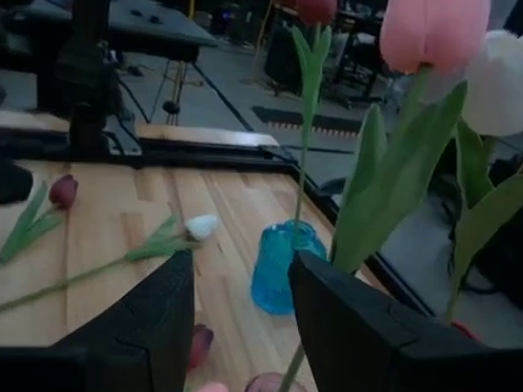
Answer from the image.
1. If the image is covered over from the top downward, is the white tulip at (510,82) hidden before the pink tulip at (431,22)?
no
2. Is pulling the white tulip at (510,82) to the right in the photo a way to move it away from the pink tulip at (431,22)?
yes
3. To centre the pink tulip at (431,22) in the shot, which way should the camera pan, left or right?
right
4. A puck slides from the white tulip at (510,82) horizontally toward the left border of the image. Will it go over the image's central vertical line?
yes
